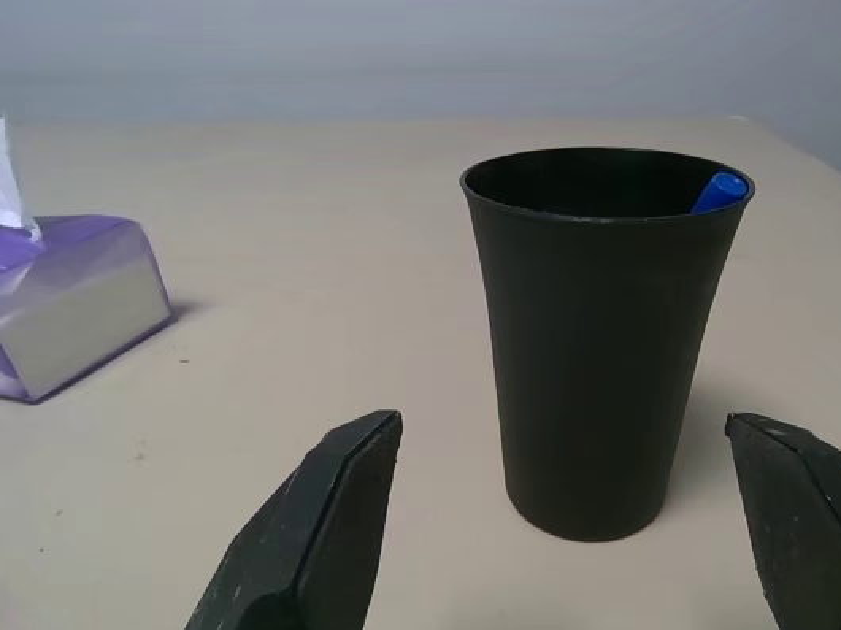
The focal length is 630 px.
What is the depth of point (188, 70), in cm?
132.0
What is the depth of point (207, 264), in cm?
46.1
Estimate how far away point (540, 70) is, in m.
1.315
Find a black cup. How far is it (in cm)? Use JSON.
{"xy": [600, 265], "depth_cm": 16.1}
